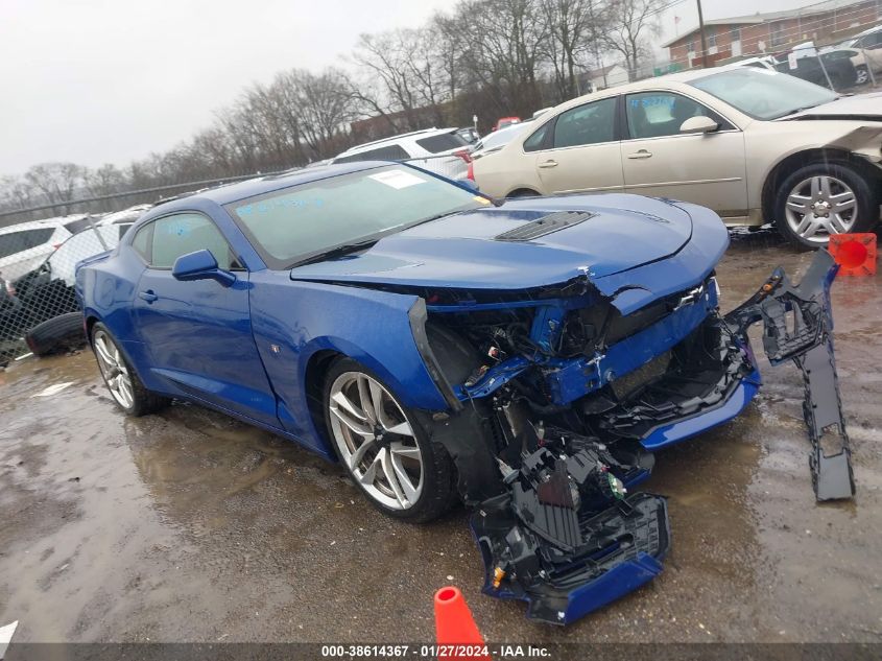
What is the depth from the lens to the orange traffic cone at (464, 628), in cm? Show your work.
Edge pixels: (454, 586), (454, 660)
Physical size across the view ≈ 19.9 cm
Apparent size = 660 - 586 = 74 px
Focal length ≈ 650 px
Depth = focal length · physical size / apparent size = 650 · 19.9 / 74 = 174.8 cm
